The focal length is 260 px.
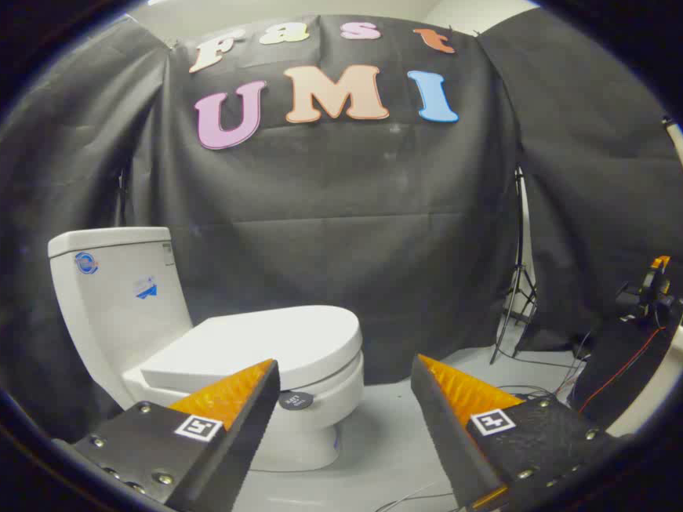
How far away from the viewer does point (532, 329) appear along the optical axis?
902 millimetres

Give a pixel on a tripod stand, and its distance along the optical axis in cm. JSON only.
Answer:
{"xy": [518, 303], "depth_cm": 101.7}

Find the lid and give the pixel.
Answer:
[265, 342]

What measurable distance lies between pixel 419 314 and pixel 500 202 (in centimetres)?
56.9

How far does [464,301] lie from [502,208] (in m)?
0.435

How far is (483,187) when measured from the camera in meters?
0.794

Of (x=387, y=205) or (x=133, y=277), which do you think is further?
(x=387, y=205)

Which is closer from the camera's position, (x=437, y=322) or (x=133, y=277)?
(x=133, y=277)

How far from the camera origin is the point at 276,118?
783mm

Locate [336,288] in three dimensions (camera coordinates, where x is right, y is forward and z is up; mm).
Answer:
(-16, 837, -121)

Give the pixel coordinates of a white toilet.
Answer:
[308,412]

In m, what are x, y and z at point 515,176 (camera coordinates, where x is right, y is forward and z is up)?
(0.684, 0.804, 0.369)

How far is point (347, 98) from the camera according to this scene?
0.770 m

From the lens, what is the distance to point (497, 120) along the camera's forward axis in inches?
29.44

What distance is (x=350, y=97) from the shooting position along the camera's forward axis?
30.20 inches

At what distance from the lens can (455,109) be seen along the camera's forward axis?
76.1cm

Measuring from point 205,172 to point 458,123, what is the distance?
37.97 inches

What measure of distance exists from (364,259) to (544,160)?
2.759ft

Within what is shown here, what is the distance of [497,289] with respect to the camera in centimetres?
90.1

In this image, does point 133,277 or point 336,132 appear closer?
point 133,277
